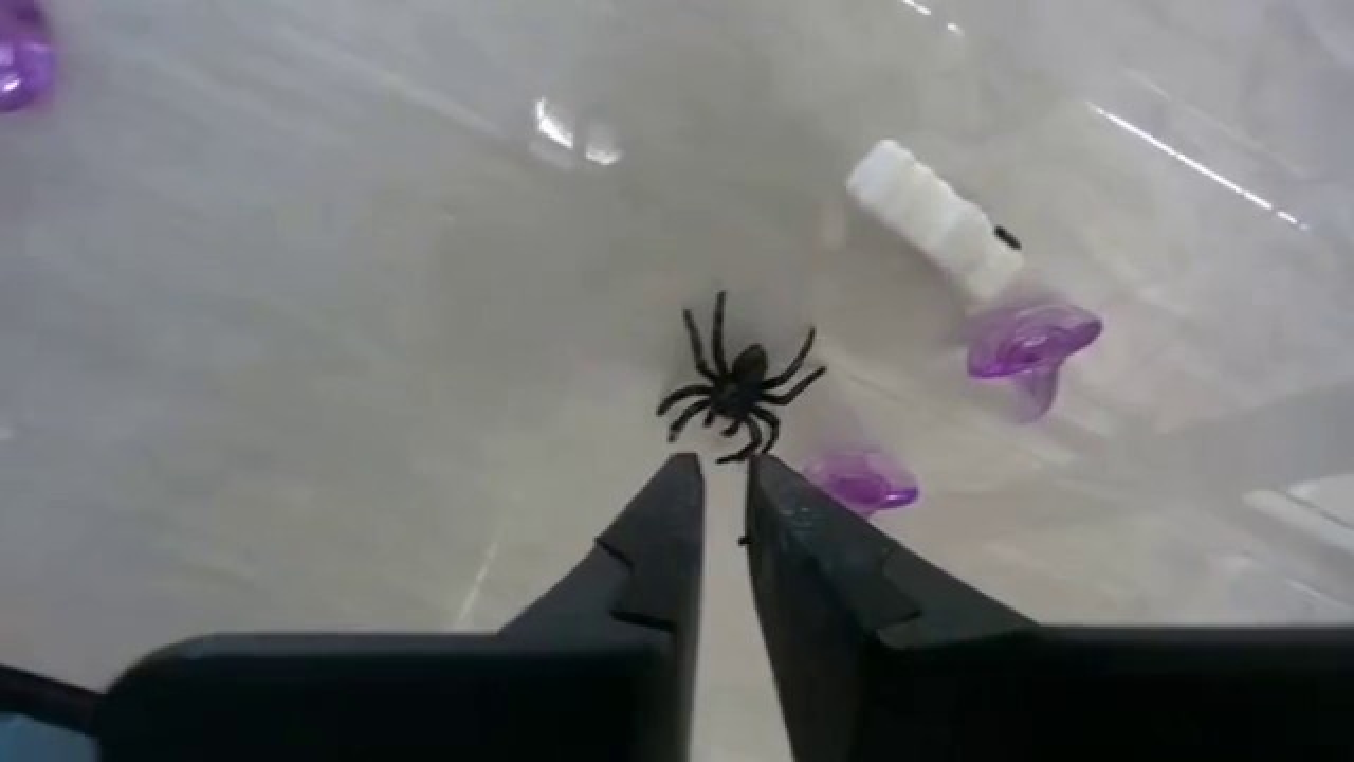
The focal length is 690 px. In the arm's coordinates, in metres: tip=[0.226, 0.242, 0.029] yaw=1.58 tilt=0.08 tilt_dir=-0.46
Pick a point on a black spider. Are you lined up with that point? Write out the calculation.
Black spider: pixel (739, 396)
Where the gripper would land: (731, 405)
Offset right in the image ~ 0.001 m
Offset up in the image ~ 0.002 m
Image right, in the arm's axes = (cos(yaw), sin(yaw)) = (cos(1.58), sin(1.58)) = (-0.009, 1.000)
Image up, in the arm's axes = (-sin(yaw), cos(yaw)) = (-1.000, -0.009)
Move = offset right * image right + offset up * image up = 0.001 * (-0.009, 1.000) + 0.002 * (-1.000, -0.009) = (-0.002, 0.001) m
Target = tip + move = (0.226, 0.242) + (-0.002, 0.001) = (0.224, 0.243) m
Length of the move = sqrt((-0.002)**2 + 0.001**2) = 0.002 m
Lined up (within 0.02 m)? 0.002 < 0.02, so yes
